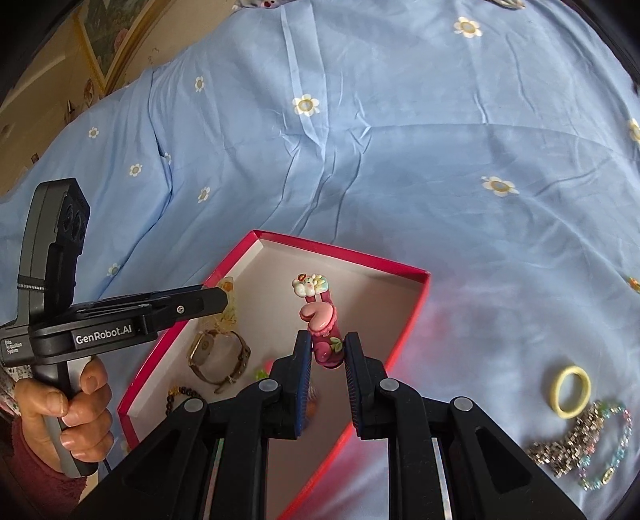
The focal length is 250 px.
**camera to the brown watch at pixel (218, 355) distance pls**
It's roughly 8.6 in from the lens.

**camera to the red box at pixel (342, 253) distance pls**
It's roughly 8.9 in from the lens.

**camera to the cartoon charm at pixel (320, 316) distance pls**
It's roughly 5.0 in from the lens.

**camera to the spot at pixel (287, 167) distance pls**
It's roughly 16.2 in from the lens.

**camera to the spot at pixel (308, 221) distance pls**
It's roughly 13.0 in from the lens.

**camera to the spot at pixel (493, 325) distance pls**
It's roughly 5.9 in from the lens.

